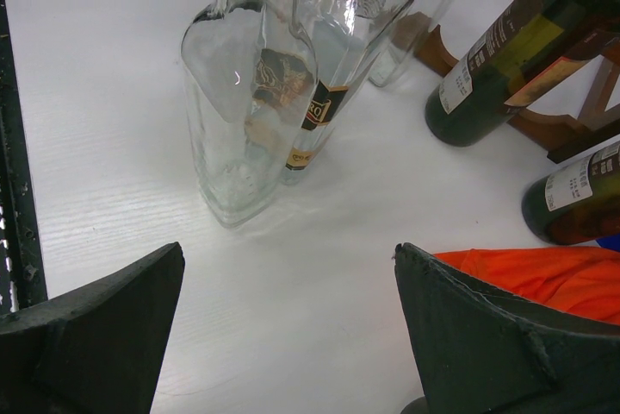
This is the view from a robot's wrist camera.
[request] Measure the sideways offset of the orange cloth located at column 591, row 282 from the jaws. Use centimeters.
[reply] right: 26.8
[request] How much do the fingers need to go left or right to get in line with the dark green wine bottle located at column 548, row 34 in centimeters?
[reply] right: 18.5
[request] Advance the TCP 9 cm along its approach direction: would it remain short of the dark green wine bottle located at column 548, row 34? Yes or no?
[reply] Yes
